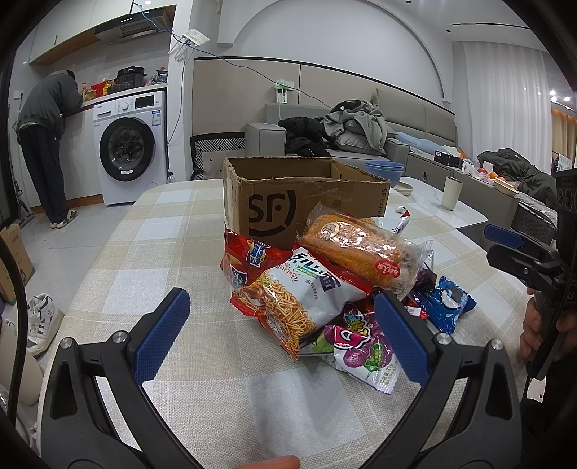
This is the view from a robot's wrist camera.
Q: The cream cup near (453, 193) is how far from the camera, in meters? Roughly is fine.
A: 0.90 meters
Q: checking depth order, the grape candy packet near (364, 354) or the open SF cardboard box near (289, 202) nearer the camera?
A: the grape candy packet
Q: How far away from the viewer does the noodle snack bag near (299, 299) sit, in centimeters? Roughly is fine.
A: 19 centimeters
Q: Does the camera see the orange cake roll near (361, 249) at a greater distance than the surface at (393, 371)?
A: yes
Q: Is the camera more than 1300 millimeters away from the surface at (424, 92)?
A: yes
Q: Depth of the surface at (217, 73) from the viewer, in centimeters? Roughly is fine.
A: 213 centimeters
